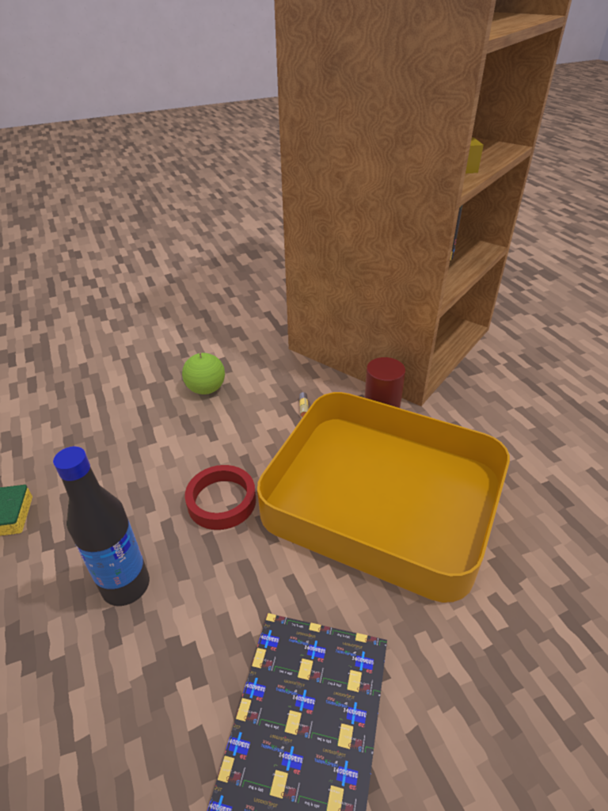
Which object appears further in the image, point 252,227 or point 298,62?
point 252,227

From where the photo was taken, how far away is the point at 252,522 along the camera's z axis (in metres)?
0.740

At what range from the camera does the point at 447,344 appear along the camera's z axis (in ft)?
3.389

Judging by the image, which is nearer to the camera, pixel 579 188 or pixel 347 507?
pixel 347 507

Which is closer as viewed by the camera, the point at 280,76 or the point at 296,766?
the point at 296,766

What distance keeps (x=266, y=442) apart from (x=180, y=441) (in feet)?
0.453

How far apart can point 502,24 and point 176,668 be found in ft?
2.881

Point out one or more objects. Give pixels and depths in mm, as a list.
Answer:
- bin (387, 493): 770 mm
- cylinder (385, 381): 830 mm

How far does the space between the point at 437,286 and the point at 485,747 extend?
1.849 ft

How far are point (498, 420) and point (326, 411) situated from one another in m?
0.286

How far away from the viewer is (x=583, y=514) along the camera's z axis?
2.433 feet

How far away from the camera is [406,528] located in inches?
28.53

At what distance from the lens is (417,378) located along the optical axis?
0.887 meters

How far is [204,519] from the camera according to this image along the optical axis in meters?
0.719

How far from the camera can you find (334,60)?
683 millimetres

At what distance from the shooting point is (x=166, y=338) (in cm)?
108.3

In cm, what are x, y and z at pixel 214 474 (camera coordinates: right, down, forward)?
(-13.2, 10.1, 78.3)

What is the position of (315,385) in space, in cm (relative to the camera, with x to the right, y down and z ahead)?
(2.1, -3.6, 96.3)
